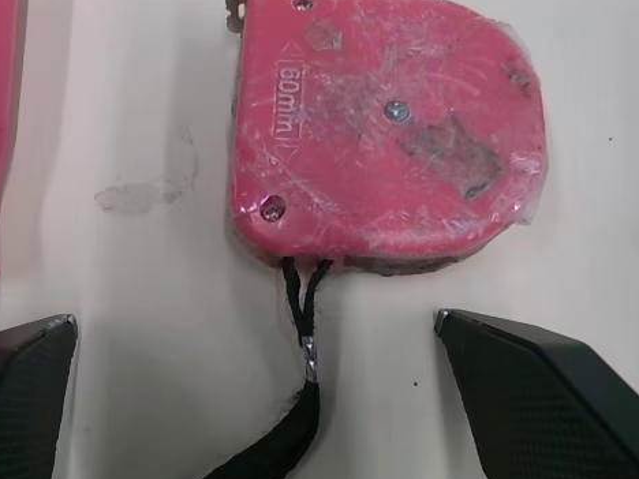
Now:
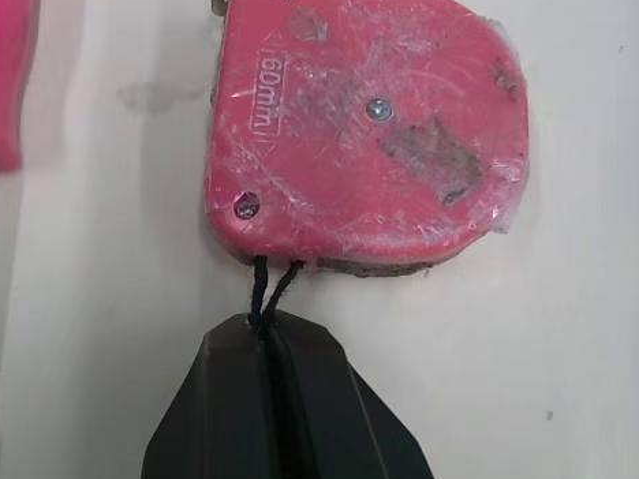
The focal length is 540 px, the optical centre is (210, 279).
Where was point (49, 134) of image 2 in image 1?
[25, 245]
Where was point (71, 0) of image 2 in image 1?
[48, 106]
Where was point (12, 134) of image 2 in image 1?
out of view
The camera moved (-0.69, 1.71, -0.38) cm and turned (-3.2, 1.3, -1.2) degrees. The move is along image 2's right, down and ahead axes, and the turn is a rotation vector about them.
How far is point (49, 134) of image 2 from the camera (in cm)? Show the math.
Match in image 1: (25, 245)
Lens distortion: small
Without the rotation = (25, 245) rotated by (3.2, -1.3, 1.2) degrees = (11, 210)
Disparity in y = 210 - 134 = 76 px
Pixels from centre = 210 - 279 = -69 px
Depth = (focal length * move down - pixels from centre * move ahead) / disparity = (540 * 1.71 - (-69) * (-0.38)) / 76 = (923.4 - 26.22) / 76 = 897.18 / 76 = 11.8 cm
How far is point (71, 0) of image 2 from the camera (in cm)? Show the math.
Match in image 1: (48, 106)
Lens distortion: small
Without the rotation = (48, 106) rotated by (3.2, -1.3, 1.2) degrees = (35, 67)
Disparity in y = 67 - 0 = 67 px
Pixels from centre = 67 - 279 = -212 px
Depth = (focal length * move down - pixels from centre * move ahead) / disparity = (540 * 1.71 - (-212) * (-0.38)) / 67 = (923.4 - 80.56) / 67 = 842.84 / 67 = 12.6 cm
